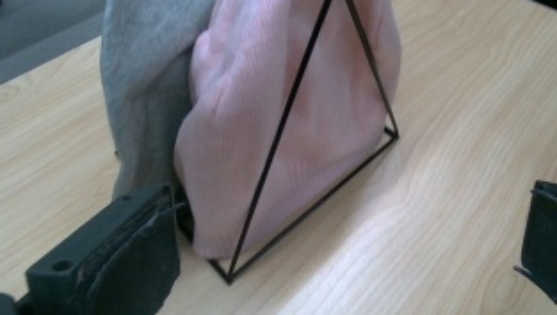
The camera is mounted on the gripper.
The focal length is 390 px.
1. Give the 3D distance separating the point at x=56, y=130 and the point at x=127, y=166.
approx 7.8in
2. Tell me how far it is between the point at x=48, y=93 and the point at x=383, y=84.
~12.8in
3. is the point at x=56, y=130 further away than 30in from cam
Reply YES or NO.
NO
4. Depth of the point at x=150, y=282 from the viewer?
Estimated at 3.2in.
